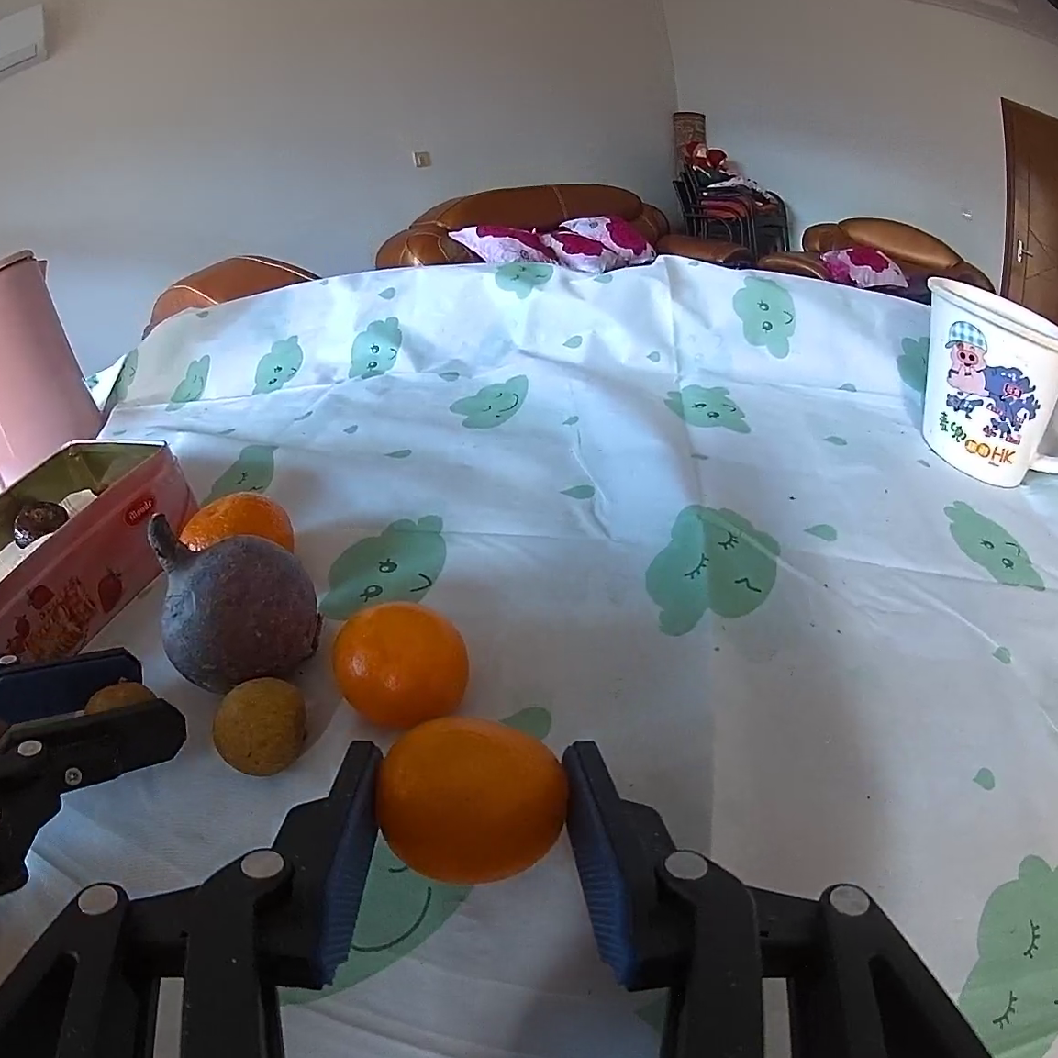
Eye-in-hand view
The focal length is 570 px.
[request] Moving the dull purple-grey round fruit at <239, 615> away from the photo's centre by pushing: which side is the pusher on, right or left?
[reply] right
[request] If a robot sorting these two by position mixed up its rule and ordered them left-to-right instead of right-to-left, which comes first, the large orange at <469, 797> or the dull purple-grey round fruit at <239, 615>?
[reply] the dull purple-grey round fruit
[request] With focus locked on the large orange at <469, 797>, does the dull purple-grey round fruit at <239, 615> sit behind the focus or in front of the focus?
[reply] behind the focus
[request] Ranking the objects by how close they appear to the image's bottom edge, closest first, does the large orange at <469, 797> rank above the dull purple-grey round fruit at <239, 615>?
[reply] yes
